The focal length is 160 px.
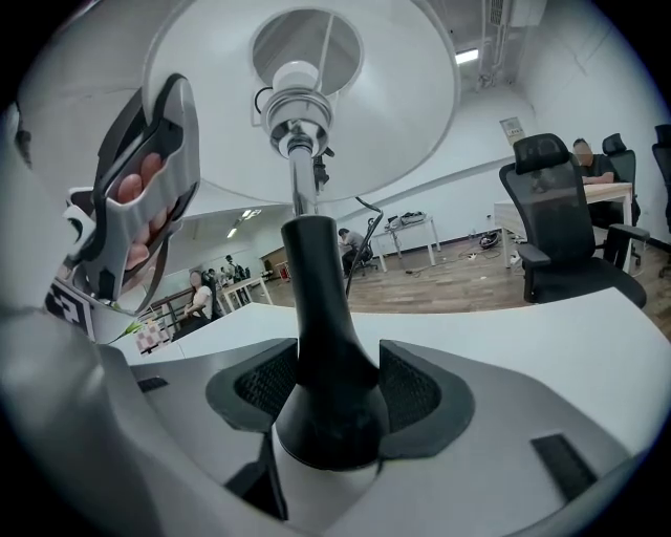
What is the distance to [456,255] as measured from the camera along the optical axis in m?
2.302

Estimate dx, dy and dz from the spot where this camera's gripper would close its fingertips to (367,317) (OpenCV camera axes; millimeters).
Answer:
(57, 36, 149)

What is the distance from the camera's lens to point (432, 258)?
7.522ft

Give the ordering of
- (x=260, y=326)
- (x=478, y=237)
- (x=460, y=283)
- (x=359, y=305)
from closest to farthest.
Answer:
1. (x=260, y=326)
2. (x=460, y=283)
3. (x=359, y=305)
4. (x=478, y=237)

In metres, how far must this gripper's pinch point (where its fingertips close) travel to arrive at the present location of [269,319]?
0.346

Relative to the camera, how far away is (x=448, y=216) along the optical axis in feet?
9.817

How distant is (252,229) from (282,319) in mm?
5791

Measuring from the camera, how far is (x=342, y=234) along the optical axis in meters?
3.494

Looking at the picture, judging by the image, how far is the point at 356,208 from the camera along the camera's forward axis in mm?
4164

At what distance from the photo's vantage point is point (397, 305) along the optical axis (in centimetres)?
167.4

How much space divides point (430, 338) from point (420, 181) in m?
3.889

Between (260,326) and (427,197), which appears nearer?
(260,326)

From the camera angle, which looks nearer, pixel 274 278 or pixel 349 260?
pixel 349 260

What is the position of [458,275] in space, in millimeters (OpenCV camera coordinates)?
(1503, 138, 1695)

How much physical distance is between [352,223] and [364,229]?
1.270 feet

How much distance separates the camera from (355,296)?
2.354m

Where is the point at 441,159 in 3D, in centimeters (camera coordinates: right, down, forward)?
(218.9, -218.9, 262.9)

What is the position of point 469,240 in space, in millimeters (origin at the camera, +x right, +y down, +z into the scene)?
(2677, -479, 2678)

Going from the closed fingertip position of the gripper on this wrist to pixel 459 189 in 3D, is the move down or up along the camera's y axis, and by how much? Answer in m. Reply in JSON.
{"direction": "up", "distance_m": 1.621}

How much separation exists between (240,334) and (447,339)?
1.409 ft

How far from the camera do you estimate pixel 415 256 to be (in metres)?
3.137

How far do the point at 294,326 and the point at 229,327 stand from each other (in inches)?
10.43

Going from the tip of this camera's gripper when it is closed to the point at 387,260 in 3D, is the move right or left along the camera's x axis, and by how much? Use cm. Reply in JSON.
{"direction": "right", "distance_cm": 118.2}

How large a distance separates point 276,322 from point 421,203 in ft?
12.635

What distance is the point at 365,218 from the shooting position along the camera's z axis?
417.3 centimetres

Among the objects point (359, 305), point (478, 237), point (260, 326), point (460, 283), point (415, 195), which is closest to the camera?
point (260, 326)

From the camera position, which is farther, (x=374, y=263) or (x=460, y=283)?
(x=374, y=263)
